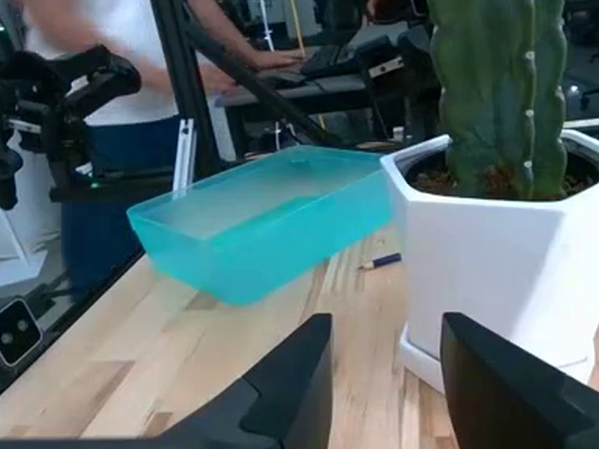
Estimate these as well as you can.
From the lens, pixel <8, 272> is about 314.1 cm away.
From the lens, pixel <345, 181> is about 61.9 cm away.
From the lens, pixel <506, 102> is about 24.6 cm away.
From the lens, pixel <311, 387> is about 7.1 cm away.
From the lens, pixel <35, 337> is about 43.6 cm away.
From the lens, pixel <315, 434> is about 7.7 cm away.
